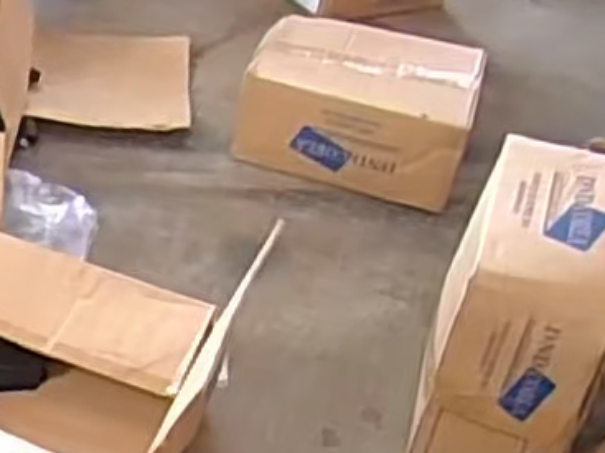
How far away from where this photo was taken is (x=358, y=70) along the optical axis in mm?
1740

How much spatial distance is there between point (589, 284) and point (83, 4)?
1300 millimetres

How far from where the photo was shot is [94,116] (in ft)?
5.473

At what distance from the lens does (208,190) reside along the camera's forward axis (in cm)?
161.9

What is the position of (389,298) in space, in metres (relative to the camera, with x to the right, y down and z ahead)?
(0.112, 0.098, 1.504)

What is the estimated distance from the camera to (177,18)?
2100 millimetres

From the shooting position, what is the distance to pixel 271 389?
4.186 ft

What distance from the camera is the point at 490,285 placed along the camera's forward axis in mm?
1076

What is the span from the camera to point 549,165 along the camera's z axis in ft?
4.149

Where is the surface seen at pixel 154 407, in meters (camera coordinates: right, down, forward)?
(-0.142, 0.173, 1.036)

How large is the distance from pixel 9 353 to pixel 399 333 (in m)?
0.547

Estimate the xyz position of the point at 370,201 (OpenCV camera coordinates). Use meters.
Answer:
(0.096, -0.036, 1.685)

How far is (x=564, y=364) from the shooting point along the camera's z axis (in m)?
1.066

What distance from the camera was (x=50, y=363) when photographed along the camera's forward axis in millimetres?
1093

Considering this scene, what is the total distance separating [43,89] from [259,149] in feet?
1.171
